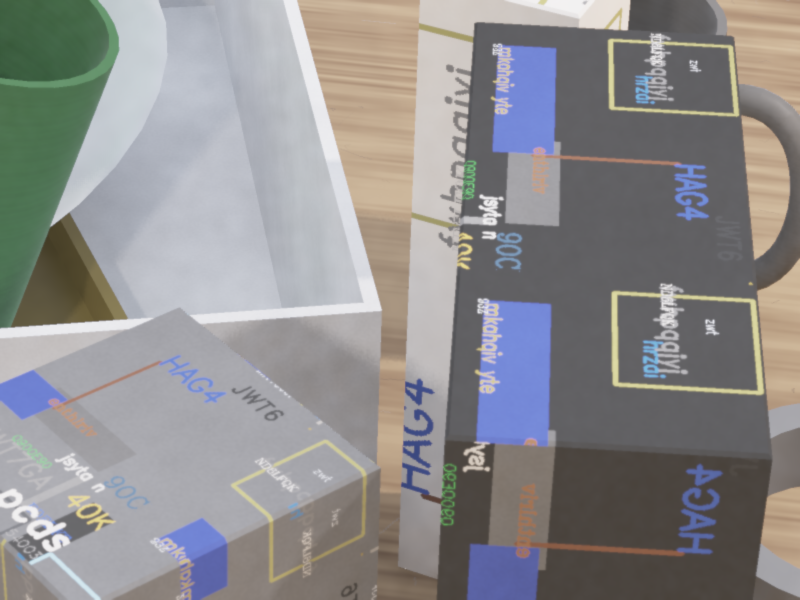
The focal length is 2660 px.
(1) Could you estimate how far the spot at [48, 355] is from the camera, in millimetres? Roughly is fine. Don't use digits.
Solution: six hundred eighty millimetres
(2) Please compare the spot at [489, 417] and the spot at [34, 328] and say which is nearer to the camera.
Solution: the spot at [489, 417]
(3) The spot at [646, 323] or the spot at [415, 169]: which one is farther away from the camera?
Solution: the spot at [415, 169]
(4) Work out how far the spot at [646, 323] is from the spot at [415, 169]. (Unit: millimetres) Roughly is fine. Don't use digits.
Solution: one hundred eighty-six millimetres
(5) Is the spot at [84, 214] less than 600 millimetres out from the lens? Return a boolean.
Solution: false
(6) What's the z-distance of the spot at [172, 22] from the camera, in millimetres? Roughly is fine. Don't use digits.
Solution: one thousand forty-six millimetres
